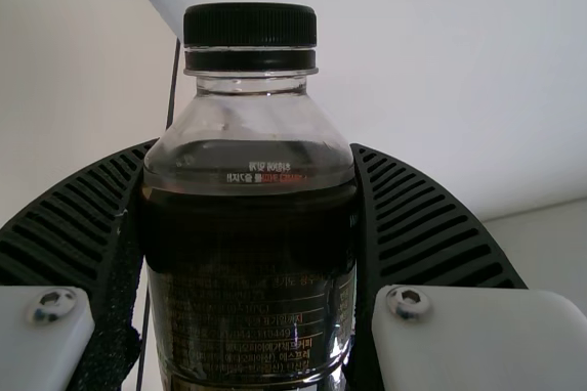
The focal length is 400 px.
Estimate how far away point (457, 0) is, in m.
0.59
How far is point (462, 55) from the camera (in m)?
0.70
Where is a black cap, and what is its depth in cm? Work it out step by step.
Position in the image: (268, 26)
Edge pixels: (249, 3), (249, 70)
Span in pixels = 70 - 3 = 67 px
Actual span ≈ 1.6 cm
Depth = focal length · actual span / span in pixels = 400 · 1.6 / 67 = 9.6 cm
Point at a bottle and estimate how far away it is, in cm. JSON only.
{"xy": [248, 213], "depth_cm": 9.1}
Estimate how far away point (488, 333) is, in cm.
6.2
